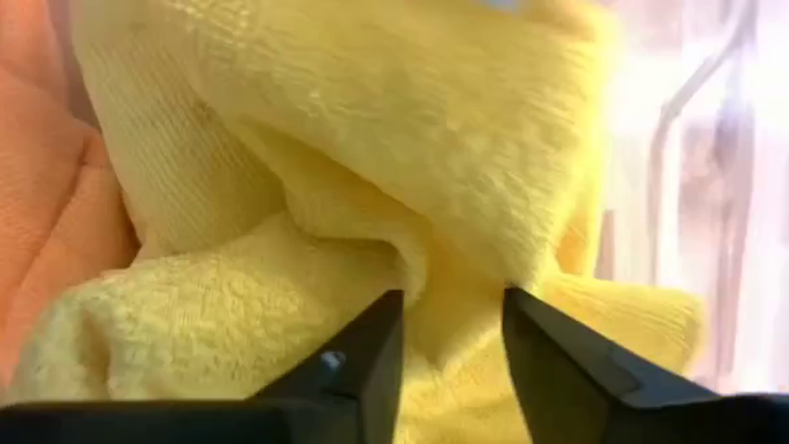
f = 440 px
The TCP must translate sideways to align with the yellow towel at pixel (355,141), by 0.025 m to the left.
